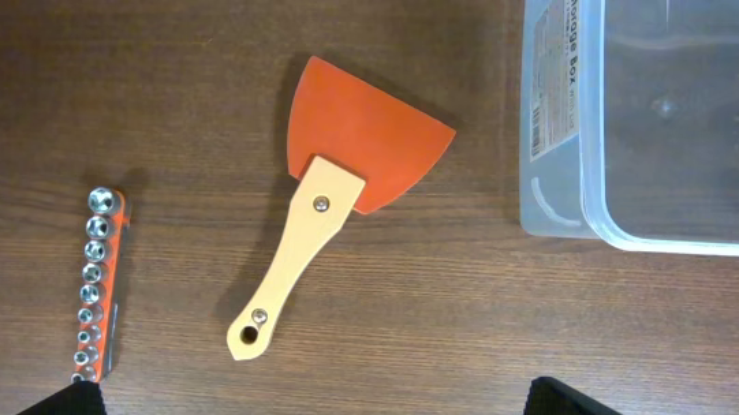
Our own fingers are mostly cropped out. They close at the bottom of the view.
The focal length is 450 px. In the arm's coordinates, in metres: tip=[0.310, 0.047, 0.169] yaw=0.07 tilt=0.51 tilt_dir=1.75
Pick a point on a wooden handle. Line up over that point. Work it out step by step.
Wooden handle: at (331, 189)
Where the gripper would land: (333, 317)
Error right in the picture ≈ -0.003 m
Error up in the picture ≈ 0.076 m
Picture right, in the arm's axes = (cos(yaw), sin(yaw)) = (cos(0.07), sin(0.07)) = (0.998, 0.070)
Picture up, in the arm's axes = (-sin(yaw), cos(yaw)) = (-0.070, 0.998)
Move = error right · picture right + error up · picture up = -0.003 · (0.998, 0.070) + 0.076 · (-0.070, 0.998) = (-0.008, 0.076) m
New position = tip + move = (0.310, 0.047) + (-0.008, 0.076) = (0.302, 0.123) m
Length of the move = √((-0.008)² + 0.076²) = 0.076 m
Lined up already (within 0.02 m)? 0.076 ≥ 0.02, so no
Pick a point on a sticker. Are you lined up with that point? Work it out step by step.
Sticker: at (552, 107)
Where the gripper would land: (333, 317)
Error right in the picture ≈ 0.106 m
Error up in the picture ≈ 0.110 m
Picture right, in the arm's axes = (cos(yaw), sin(yaw)) = (cos(0.07), sin(0.07)) = (0.998, 0.070)
Picture up, in the arm's axes = (-sin(yaw), cos(yaw)) = (-0.070, 0.998)
Move = error right · picture right + error up · picture up = 0.106 · (0.998, 0.070) + 0.110 · (-0.070, 0.998) = (0.098, 0.117) m
New position = tip + move = (0.310, 0.047) + (0.098, 0.117) = (0.408, 0.164) m
Length of the move = √(0.098² + 0.117²) = 0.153 m
Lined up (within 0.02 m)? 0.153 ≥ 0.02, so no
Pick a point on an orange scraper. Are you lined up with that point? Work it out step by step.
Orange scraper: at (366, 144)
Where the gripper would land: (333, 317)
Error right in the picture ≈ 0.018 m
Error up in the picture ≈ 0.104 m
Picture right, in the arm's axes = (cos(yaw), sin(yaw)) = (cos(0.07), sin(0.07)) = (0.998, 0.070)
Picture up, in the arm's axes = (-sin(yaw), cos(yaw)) = (-0.070, 0.998)
Move = error right · picture right + error up · picture up = 0.018 · (0.998, 0.070) + 0.104 · (-0.070, 0.998) = (0.011, 0.105) m
New position = tip + move = (0.310, 0.047) + (0.011, 0.105) = (0.321, 0.152) m
Length of the move = √(0.011² + 0.105²) = 0.106 m
Lined up (within 0.02 m)? 0.106 ≥ 0.02, so no
